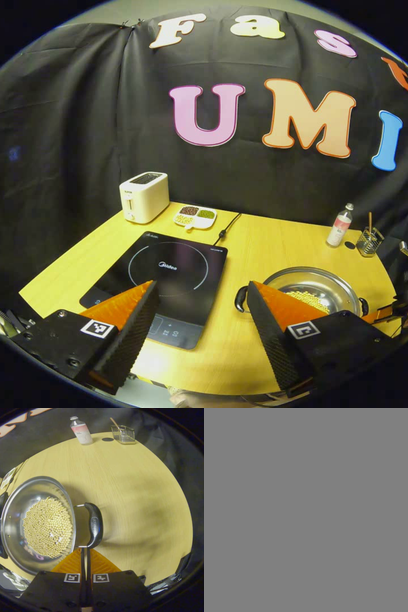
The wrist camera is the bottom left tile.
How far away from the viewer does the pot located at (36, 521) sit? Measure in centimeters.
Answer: 22.3 centimeters
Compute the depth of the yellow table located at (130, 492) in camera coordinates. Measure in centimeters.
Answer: 21.8 centimeters
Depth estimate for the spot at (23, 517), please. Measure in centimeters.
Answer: 22.4 centimeters
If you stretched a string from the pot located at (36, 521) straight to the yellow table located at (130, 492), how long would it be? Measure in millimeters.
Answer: 282 millimeters
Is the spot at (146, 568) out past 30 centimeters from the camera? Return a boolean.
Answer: false
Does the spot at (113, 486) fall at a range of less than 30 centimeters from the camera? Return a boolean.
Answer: true
